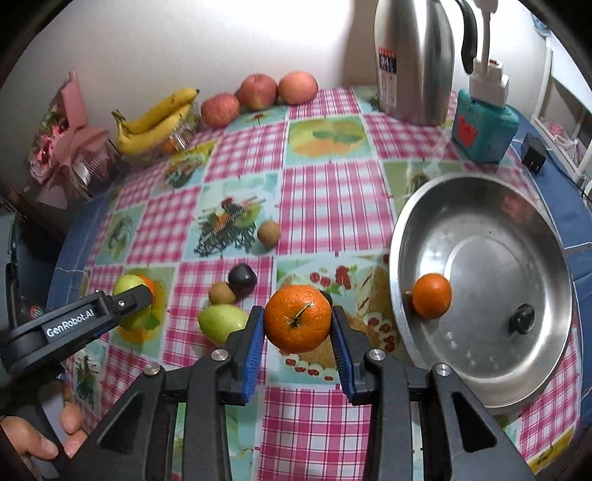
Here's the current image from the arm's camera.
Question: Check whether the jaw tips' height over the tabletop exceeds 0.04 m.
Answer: Yes.

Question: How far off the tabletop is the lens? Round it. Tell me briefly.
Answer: The camera is at 0.19 m.

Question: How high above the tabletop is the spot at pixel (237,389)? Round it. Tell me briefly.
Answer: It's 0.12 m up.

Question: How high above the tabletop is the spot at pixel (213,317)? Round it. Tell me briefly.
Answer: Its height is 0.03 m.

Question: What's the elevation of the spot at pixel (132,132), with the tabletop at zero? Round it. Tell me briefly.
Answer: It's 0.08 m up.

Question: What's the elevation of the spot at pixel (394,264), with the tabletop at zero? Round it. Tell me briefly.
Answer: It's 0.03 m up.

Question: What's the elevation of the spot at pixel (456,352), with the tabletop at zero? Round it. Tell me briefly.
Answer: Its height is 0.00 m.

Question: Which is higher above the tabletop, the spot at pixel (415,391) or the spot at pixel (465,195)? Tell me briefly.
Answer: It's the spot at pixel (415,391).

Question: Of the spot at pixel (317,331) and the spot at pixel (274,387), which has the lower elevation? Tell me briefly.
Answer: The spot at pixel (274,387) is lower.

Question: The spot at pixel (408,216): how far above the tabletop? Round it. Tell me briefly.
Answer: It's 0.03 m up.

